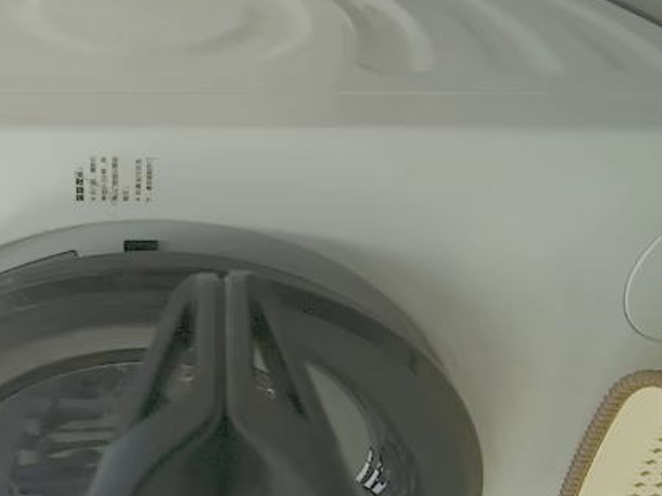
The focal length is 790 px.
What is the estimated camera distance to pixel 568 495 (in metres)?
0.598

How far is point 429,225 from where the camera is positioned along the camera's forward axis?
47.1cm

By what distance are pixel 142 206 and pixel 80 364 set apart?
107 mm

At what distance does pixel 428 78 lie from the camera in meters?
0.482

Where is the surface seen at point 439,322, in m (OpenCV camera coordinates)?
(0.066, 0.045, 0.518)

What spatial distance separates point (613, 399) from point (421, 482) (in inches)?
5.28

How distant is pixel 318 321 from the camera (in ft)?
1.437

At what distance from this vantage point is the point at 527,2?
61.7 centimetres

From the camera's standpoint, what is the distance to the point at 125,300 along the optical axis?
0.411 meters

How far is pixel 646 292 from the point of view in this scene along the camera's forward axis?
0.532 m

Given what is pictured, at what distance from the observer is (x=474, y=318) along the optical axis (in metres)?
0.521

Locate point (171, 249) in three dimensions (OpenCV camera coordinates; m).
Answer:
(-0.085, 0.001, 0.421)

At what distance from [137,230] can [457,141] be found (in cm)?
18.0

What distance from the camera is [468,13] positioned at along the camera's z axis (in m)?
0.581

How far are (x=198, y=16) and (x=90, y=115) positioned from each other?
0.160 metres

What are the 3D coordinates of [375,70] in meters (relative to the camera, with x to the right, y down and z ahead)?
(0.027, -0.108, 0.482)

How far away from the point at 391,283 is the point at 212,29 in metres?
0.204
